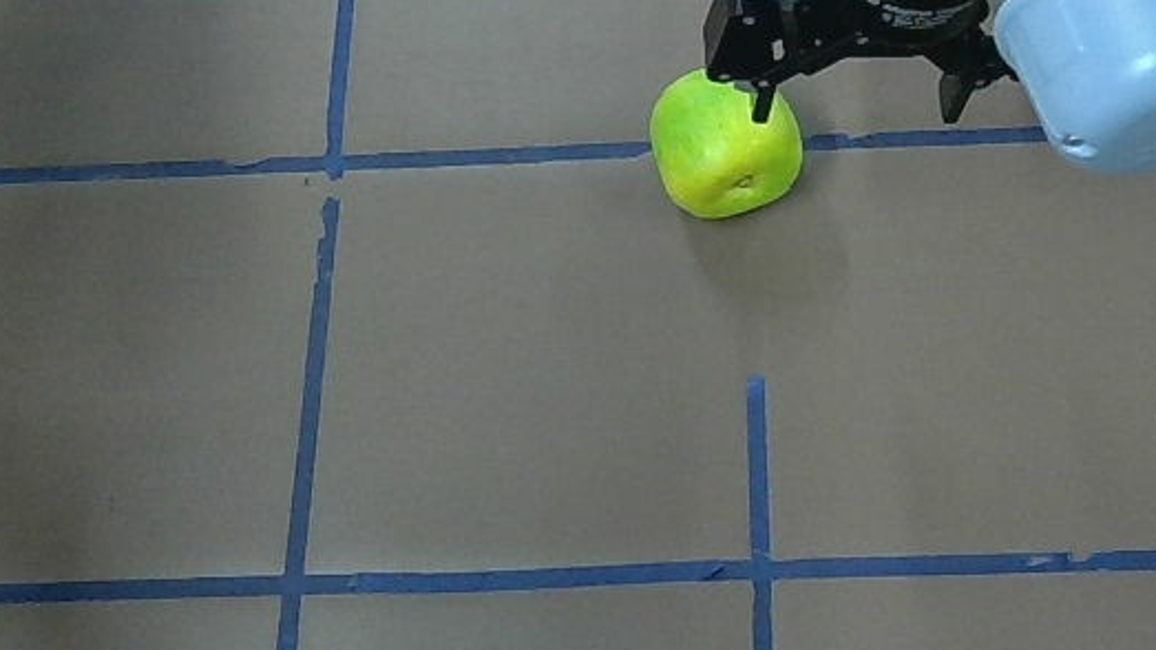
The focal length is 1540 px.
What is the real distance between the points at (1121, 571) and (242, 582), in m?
0.45
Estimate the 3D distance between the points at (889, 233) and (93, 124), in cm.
47.1
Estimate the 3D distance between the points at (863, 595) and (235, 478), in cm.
33.8
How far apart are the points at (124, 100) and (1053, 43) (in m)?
0.66
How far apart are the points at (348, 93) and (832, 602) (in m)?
0.40
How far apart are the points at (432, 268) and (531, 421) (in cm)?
10.7
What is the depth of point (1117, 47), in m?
0.42
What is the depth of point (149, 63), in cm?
93.4
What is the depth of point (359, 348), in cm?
84.7
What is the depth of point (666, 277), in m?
0.86
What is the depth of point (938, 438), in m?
0.81
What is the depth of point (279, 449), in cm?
82.7
